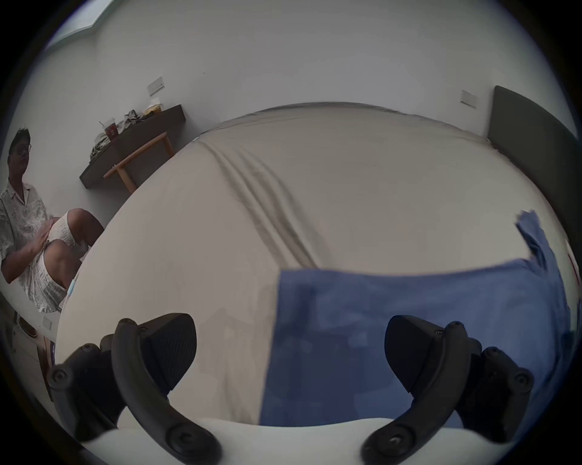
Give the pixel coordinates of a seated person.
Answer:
[28,227]

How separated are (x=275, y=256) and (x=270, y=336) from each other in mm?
85

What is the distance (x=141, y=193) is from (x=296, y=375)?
629mm

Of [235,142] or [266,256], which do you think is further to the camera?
[235,142]

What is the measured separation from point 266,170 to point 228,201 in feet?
0.34

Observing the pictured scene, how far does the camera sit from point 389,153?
12.95 inches

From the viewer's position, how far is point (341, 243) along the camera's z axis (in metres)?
0.18

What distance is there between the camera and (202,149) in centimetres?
53.1

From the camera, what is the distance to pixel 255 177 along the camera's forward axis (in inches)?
12.13

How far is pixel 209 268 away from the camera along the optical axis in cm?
18.7

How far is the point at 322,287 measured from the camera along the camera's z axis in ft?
0.50

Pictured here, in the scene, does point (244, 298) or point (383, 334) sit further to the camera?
point (244, 298)

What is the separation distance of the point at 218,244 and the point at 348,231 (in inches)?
6.42

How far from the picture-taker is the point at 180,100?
80.2 cm

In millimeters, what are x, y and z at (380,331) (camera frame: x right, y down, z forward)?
(74, 82, 116)

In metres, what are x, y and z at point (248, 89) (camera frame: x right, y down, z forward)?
(-0.262, -0.870, 0.784)

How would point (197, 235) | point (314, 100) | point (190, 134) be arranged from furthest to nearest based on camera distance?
point (190, 134) → point (314, 100) → point (197, 235)

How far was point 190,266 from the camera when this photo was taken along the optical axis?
19.4cm
